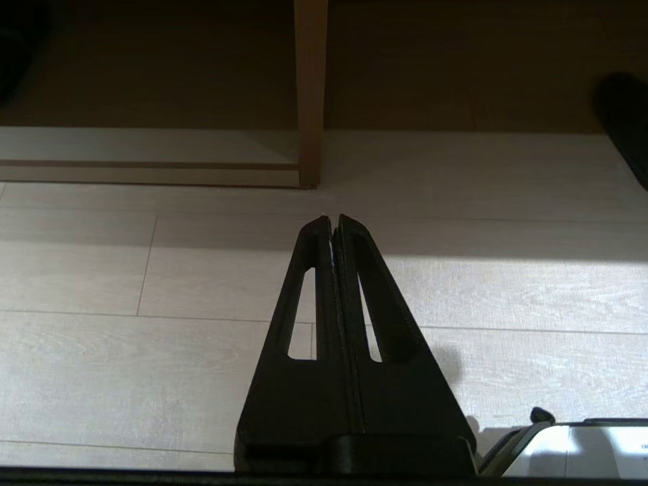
Distance of the spot at pixel (574, 279) from the lens? In m, please. 0.742
From this vantage point, how far off is the spot at pixel (621, 318)? In m, please. 0.717
What's the 3D distance the spot at pixel (621, 318) to the spot at pixel (574, 279)? In m, please. 0.086
What's the distance from my viewpoint to the spot at pixel (121, 197)? In m, please. 0.786
Give the depth of the spot at pixel (606, 121) relative to the camera. In m, please. 0.871
Compare the depth of the spot at pixel (108, 461) and the spot at pixel (326, 125). Which is farther? spot at pixel (326, 125)
Camera distance of the spot at pixel (279, 135)? In m, please. 0.750
